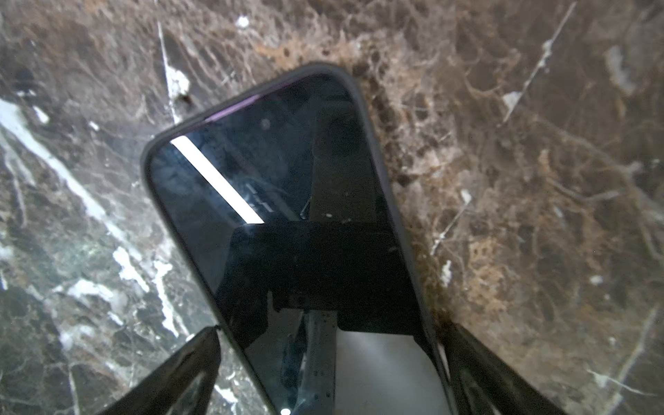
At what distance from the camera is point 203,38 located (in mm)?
75

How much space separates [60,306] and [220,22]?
130 millimetres

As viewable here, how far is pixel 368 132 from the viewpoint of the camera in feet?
0.258

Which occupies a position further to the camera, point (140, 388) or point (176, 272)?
point (176, 272)

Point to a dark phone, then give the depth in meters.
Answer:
(287,201), 0.086 meters

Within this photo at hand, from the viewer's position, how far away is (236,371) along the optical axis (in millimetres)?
105

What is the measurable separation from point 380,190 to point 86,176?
11.0cm

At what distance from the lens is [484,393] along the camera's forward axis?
0.071 metres

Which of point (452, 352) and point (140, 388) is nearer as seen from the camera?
point (140, 388)

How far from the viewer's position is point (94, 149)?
0.084 m

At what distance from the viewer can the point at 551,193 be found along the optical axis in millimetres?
81

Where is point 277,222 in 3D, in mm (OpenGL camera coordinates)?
(-20, -6, -88)

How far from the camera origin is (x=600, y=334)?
9.3cm

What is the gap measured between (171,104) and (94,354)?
0.374 ft

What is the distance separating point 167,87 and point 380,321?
0.369ft

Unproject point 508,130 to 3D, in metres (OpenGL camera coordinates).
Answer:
(0.059, 0.023, -0.077)

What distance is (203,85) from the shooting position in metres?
0.078
